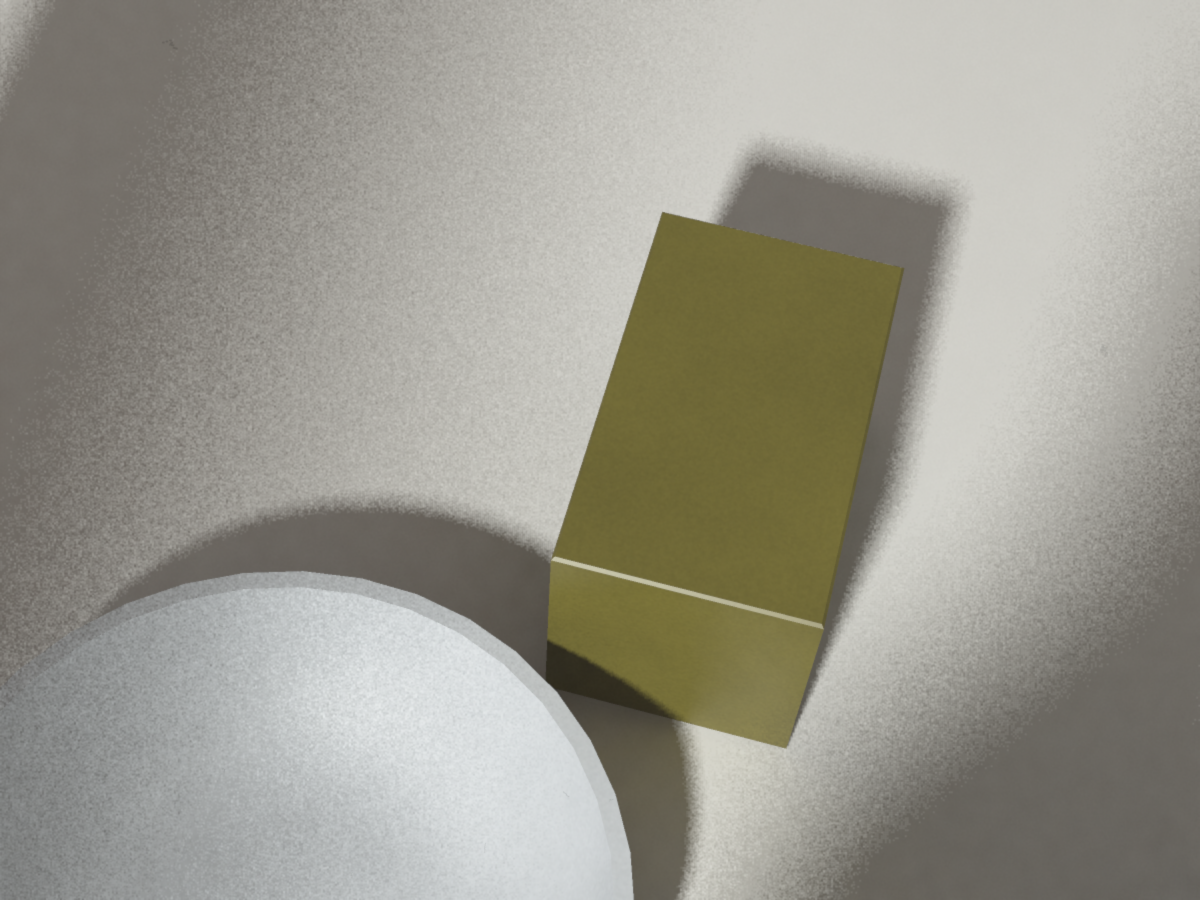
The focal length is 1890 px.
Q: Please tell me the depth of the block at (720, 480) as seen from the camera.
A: ~0.300 m
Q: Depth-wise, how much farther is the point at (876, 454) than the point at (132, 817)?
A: ~0.051 m
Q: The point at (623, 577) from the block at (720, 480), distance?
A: ~0.024 m
